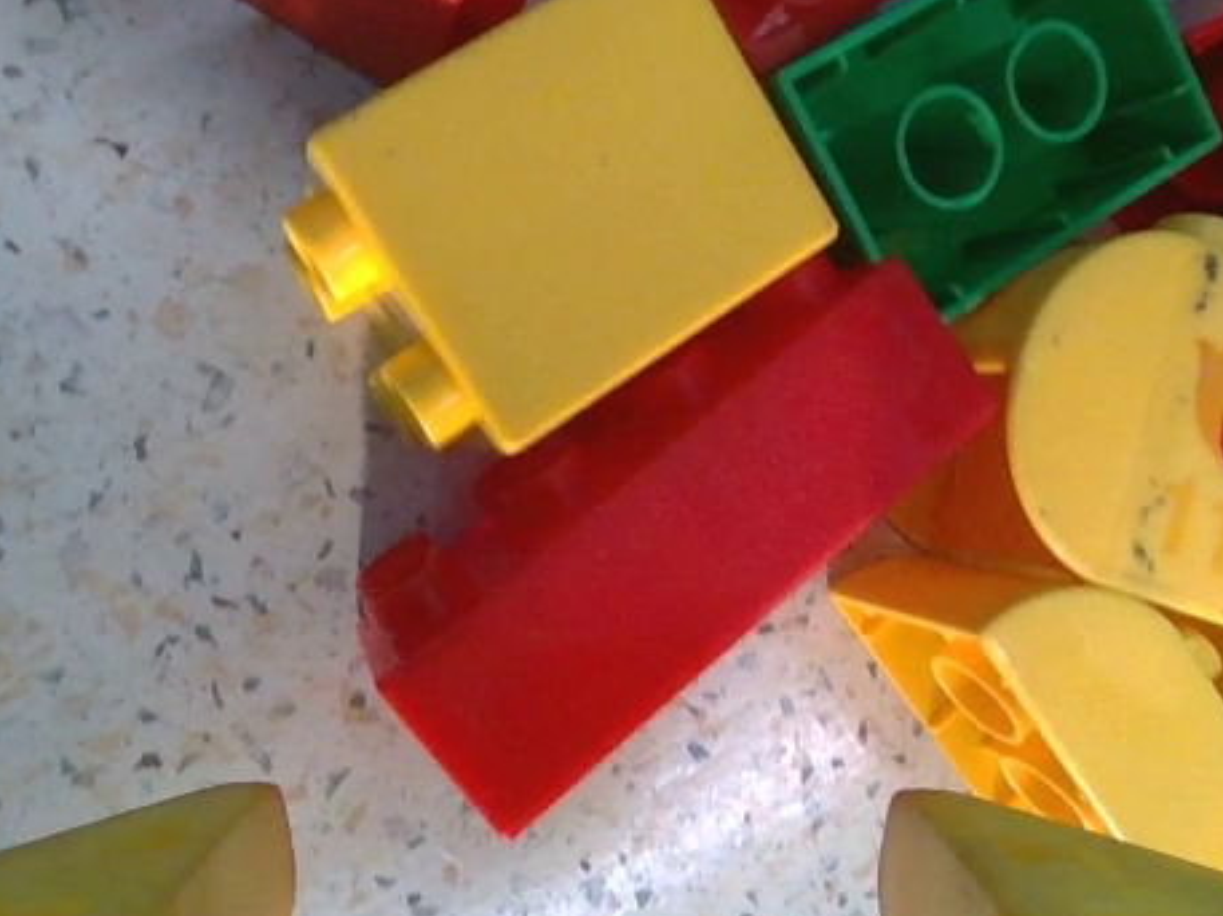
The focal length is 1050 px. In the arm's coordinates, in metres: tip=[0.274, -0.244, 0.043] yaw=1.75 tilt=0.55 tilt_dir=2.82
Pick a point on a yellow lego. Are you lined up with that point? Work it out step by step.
Yellow lego: at (584, 183)
Spot straight below the gripper: (509, 751)
Error right in the picture ≈ -0.002 m
Error up in the picture ≈ 0.058 m
Picture right, in the arm's axes = (cos(yaw), sin(yaw)) = (cos(1.75), sin(1.75)) = (-0.178, 0.984)
Picture up, in the arm's axes = (-sin(yaw), cos(yaw)) = (-0.984, -0.178)
Move = error right × picture right + error up × picture up = -0.002 × (-0.178, 0.984) + 0.058 × (-0.984, -0.178) = (-0.057, -0.012) m
Target = tip + move = (0.274, -0.244) + (-0.057, -0.012) = (0.217, -0.256) m
Length of the move = √((-0.057)² + (-0.012)²) = 0.058 m
Lined up (within 0.02 m)? 0.058 ≥ 0.02, so no
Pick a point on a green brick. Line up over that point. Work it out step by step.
Green brick: at (983, 121)
Spot straight below the gripper: (509, 751)
Error right in the picture ≈ 0.046 m
Error up in the picture ≈ 0.071 m
Picture right, in the arm's axes = (cos(yaw), sin(yaw)) = (cos(1.75), sin(1.75)) = (-0.178, 0.984)
Picture up, in the arm's axes = (-sin(yaw), cos(yaw)) = (-0.984, -0.178)
Move = error right × picture right + error up × picture up = 0.046 × (-0.178, 0.984) + 0.071 × (-0.984, -0.178) = (-0.078, 0.033) m
Target = tip + move = (0.274, -0.244) + (-0.078, 0.033) = (0.196, -0.211) m
Length of the move = √((-0.078)² + 0.033²) = 0.085 m
Lined up before moving (within 0.02 m)? 0.085 ≥ 0.02, so no
